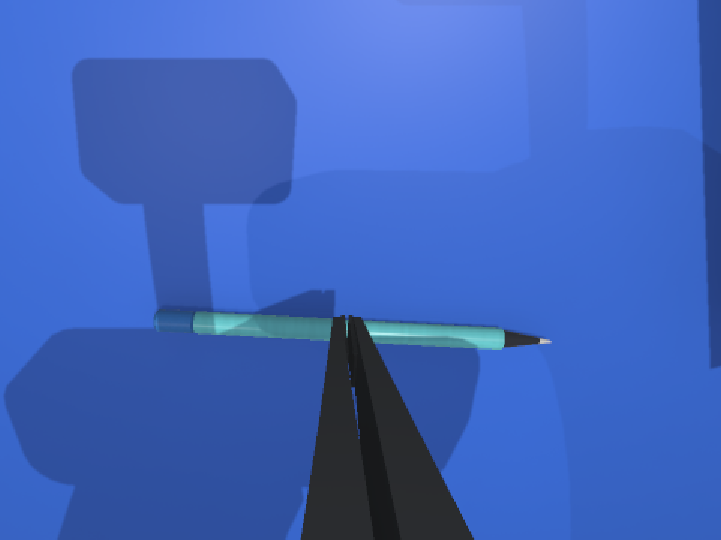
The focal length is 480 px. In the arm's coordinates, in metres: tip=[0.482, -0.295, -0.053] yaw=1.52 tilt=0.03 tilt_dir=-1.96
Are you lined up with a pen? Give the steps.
Pen: at (323, 329)
Spot straight below the gripper: (342, 280)
Gap right in the image ≈ -0.007 m
Gap up in the image ≈ -0.015 m
Image right, in the arm's axes = (cos(yaw), sin(yaw)) = (cos(1.52), sin(1.52)) = (0.051, 0.999)
Image up, in the arm's axes = (-sin(yaw), cos(yaw)) = (-0.999, 0.051)
Move = gap right × image right + gap up × image up = -0.007 × (0.051, 0.999) + (-0.015) × (-0.999, 0.051) = (0.015, -0.008) m
Goal = tip + move = (0.482, -0.295) + (0.015, -0.008) = (0.497, -0.303) m
Distance to move = √(0.015² + (-0.008)²) = 0.017 m
Lined up (within 0.02 m)? 0.017 < 0.02, so yes
